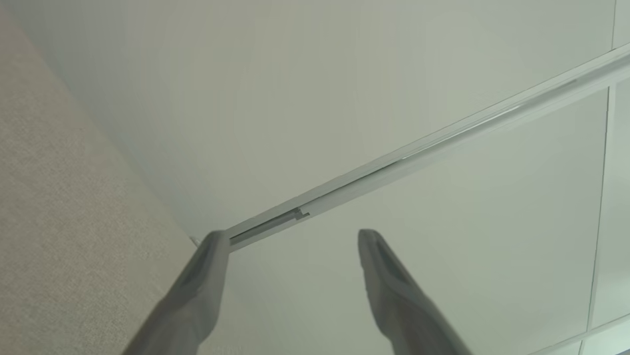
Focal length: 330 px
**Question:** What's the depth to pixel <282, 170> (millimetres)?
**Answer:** 725

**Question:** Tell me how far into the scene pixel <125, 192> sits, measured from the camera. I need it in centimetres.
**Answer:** 33.6

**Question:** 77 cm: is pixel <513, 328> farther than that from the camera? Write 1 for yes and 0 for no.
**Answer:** 1

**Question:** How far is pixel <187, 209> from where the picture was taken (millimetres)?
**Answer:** 715

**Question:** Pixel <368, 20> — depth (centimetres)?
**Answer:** 63.6

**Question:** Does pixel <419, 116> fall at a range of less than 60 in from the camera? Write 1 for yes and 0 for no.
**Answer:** 1

